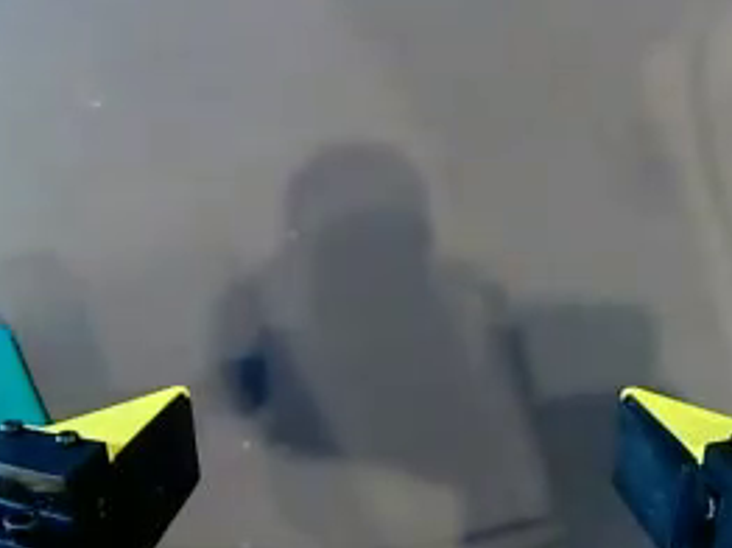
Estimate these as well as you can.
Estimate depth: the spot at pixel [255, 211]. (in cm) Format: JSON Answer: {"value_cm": 28.1}
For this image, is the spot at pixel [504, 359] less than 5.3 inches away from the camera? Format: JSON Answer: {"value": false}
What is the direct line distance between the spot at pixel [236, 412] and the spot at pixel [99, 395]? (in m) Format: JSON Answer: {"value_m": 0.075}
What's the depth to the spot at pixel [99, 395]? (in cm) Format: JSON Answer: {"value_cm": 28.5}
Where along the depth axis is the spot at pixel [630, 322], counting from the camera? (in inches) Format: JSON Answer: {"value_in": 11.0}
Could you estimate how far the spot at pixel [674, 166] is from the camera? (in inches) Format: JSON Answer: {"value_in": 10.9}
